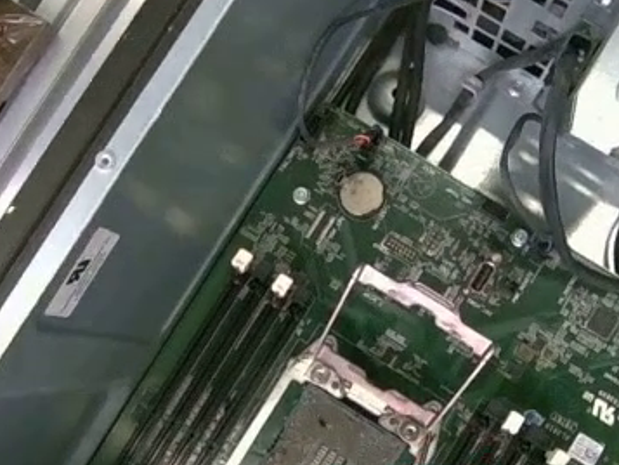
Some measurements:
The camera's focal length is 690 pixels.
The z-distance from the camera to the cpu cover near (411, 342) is 0.30 metres.
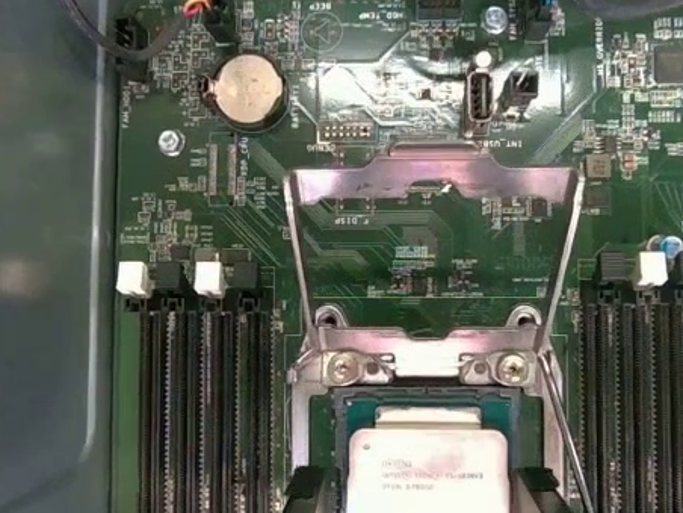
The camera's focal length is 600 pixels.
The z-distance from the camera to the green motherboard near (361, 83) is 0.17 metres.
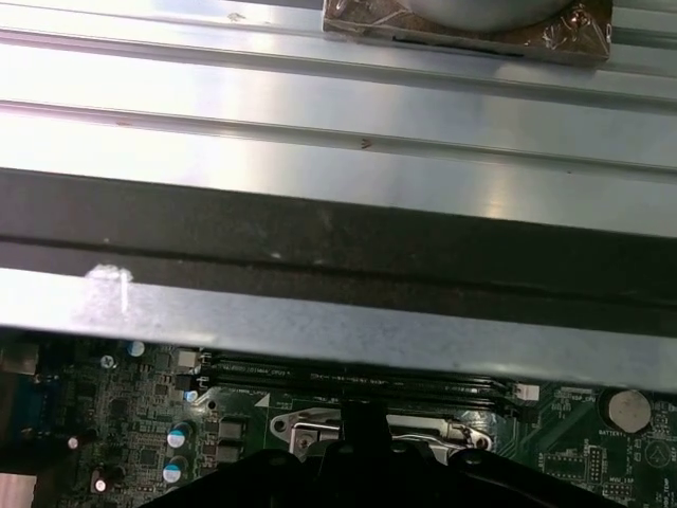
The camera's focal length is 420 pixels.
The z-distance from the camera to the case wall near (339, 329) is 0.05 metres.
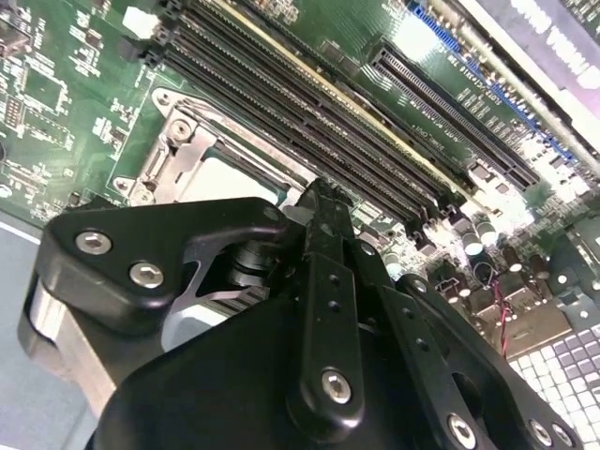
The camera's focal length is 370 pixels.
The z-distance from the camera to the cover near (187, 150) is 0.16 metres.
